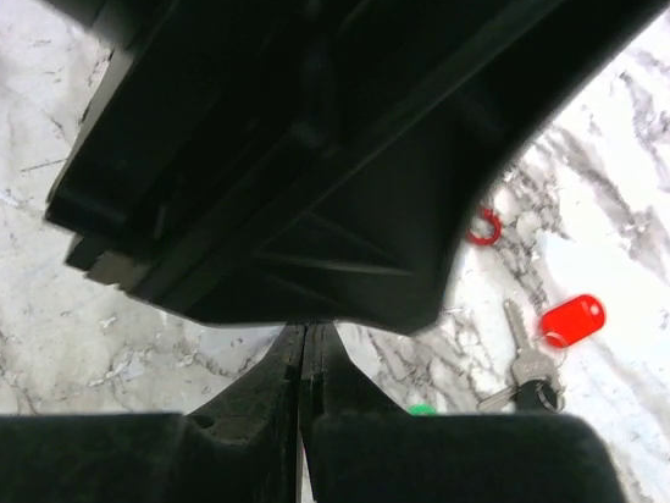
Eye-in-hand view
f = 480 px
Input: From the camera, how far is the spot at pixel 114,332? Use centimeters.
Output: 23.0 cm
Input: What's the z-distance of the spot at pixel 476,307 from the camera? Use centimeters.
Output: 27.0 cm
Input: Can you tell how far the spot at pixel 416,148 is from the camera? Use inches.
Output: 3.1 in
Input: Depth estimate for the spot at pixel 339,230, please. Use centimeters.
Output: 9.4 cm
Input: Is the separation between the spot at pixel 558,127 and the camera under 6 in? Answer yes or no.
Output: no
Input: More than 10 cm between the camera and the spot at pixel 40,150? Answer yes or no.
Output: yes
